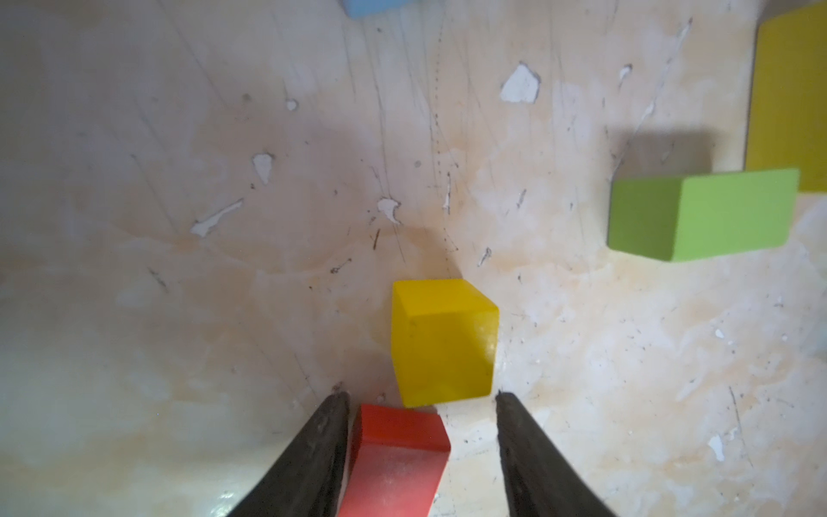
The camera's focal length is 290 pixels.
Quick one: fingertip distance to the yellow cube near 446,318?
4.2 cm
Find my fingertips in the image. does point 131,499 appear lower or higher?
lower
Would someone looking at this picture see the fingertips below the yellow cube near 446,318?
yes
